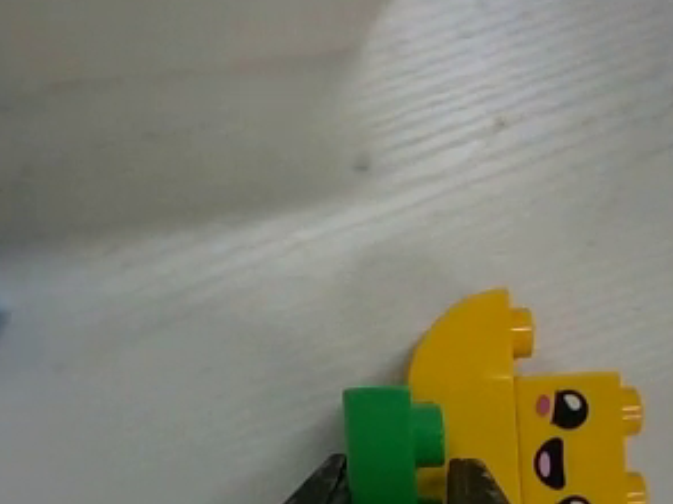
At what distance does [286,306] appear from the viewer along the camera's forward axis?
19.4 centimetres

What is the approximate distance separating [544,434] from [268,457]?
6.3 centimetres

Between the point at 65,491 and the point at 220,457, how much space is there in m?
0.031

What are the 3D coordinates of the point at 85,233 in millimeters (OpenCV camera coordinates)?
(-50, -3, 192)

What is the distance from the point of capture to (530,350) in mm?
161

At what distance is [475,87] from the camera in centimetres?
20.6

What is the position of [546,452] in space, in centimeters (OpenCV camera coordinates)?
(3.7, 3.6, 15.3)

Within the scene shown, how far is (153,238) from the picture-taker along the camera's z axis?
0.193 metres

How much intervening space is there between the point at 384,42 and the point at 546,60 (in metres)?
0.038

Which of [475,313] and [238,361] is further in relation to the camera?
[238,361]

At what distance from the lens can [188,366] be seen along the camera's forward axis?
190mm

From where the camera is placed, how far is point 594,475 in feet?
0.499

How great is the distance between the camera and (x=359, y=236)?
198 millimetres

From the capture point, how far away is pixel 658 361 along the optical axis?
0.659 feet

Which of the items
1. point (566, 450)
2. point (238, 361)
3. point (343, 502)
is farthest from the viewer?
point (238, 361)

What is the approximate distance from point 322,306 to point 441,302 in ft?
0.086

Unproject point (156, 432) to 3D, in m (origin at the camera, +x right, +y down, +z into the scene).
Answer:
(-0.037, 0.038, 0.187)

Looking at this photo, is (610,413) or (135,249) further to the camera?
(135,249)

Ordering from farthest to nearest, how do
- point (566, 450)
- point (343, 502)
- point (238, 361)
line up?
point (238, 361)
point (566, 450)
point (343, 502)

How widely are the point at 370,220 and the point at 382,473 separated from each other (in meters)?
0.083

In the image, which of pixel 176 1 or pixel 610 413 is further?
pixel 176 1

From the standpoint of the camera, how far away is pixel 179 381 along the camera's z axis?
0.189 m

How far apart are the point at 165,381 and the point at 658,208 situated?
0.389 feet
